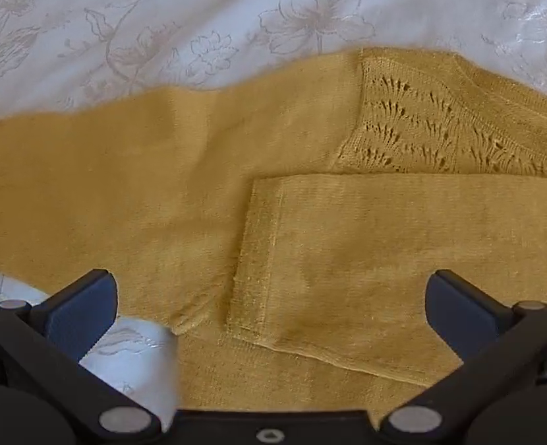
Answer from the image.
Q1. How far is pixel (255,137) from where the picture was taken? (Unit: cm) Digits only.
A1. 25.5

Q2. Tell me if pixel (143,276) is nearer to the camera than 30 centimetres. Write 1 for yes and 0 for no.
A2. 1

Q3. Can you tell how far pixel (213,183) is from the camera? (Unit: cm) Digits only.
A3. 25.4

